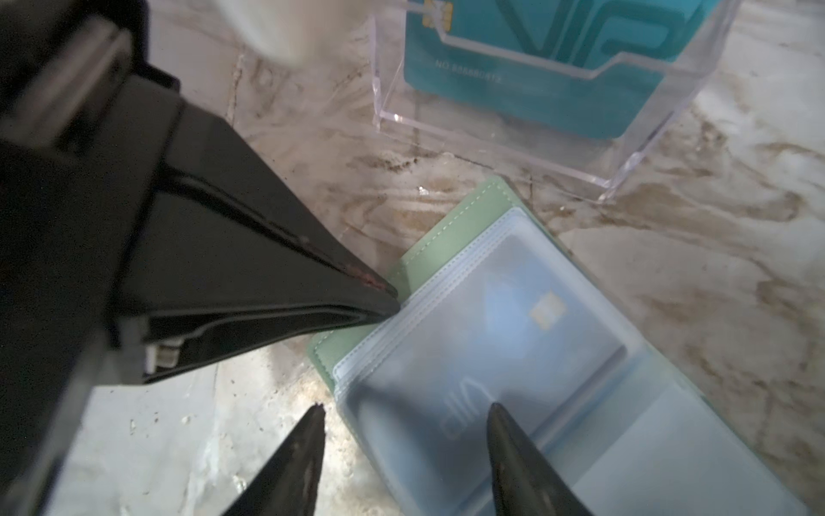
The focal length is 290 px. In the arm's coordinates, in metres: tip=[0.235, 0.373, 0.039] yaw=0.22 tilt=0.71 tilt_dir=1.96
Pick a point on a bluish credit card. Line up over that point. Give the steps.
Bluish credit card: pixel (527, 321)
Going straight down, the gripper lands at: (407, 411)
Offset right in the image ~ 0.044 m
Offset up in the image ~ 0.029 m
Image right, in the arm's axes = (cos(yaw), sin(yaw)) = (cos(0.22), sin(0.22)) = (0.976, 0.218)
Image up, in the arm's axes = (-sin(yaw), cos(yaw)) = (-0.218, 0.976)
Move = offset right * image right + offset up * image up = 0.044 * (0.976, 0.218) + 0.029 * (-0.218, 0.976) = (0.037, 0.038) m
Goal = tip + move = (0.235, 0.373) + (0.037, 0.038) = (0.272, 0.411) m
Distance to move = sqrt(0.037**2 + 0.038**2) = 0.053 m
Lined up to begin with (within 0.02 m)? 0.053 >= 0.02, so no
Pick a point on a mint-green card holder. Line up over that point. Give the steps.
Mint-green card holder: pixel (450, 228)
Going straight down, the gripper lands at: (407, 411)
Offset right in the image ~ 0.019 m
Offset up in the image ~ 0.065 m
Image right, in the arm's axes = (cos(yaw), sin(yaw)) = (cos(0.22), sin(0.22)) = (0.976, 0.218)
Image up, in the arm's axes = (-sin(yaw), cos(yaw)) = (-0.218, 0.976)
Move = offset right * image right + offset up * image up = 0.019 * (0.976, 0.218) + 0.065 * (-0.218, 0.976) = (0.004, 0.068) m
Goal = tip + move = (0.235, 0.373) + (0.004, 0.068) = (0.239, 0.441) m
Distance to move = sqrt(0.004**2 + 0.068**2) = 0.068 m
Lined up to begin with (within 0.02 m)? 0.068 >= 0.02, so no
